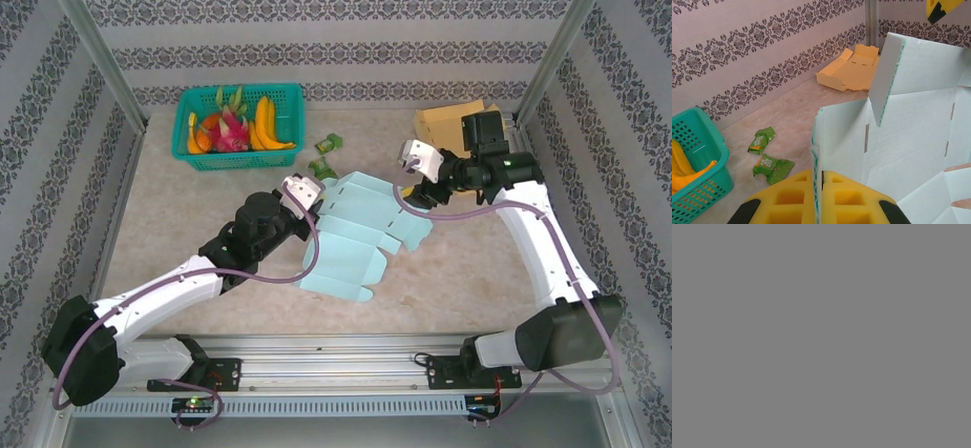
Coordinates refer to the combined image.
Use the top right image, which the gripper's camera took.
How far off is the point at (793, 87) from whoever took this picture?
Approximately 64.7 centimeters

Is the paper box near (915, 121) more remote from the camera than the point at (845, 123)? (Y/N)
Y

Am I right that the point at (902, 27) is closer to the camera than the point at (749, 176), or not? (Y/N)
N

Compute the norm of the vector from the paper box near (915, 121) to the point at (845, 123).
Approximately 8.6 centimeters

